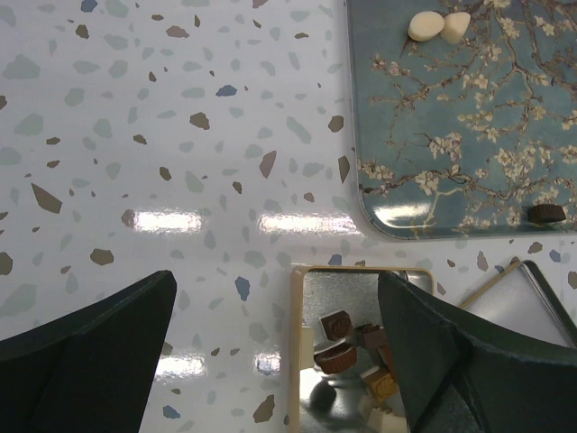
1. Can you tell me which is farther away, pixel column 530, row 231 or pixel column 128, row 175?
Pixel column 530, row 231 is further.
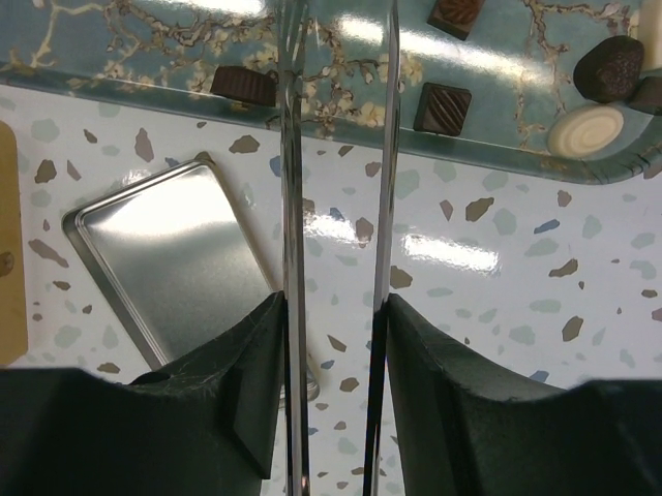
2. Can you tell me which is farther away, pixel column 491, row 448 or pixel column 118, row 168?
Pixel column 118, row 168 is further.
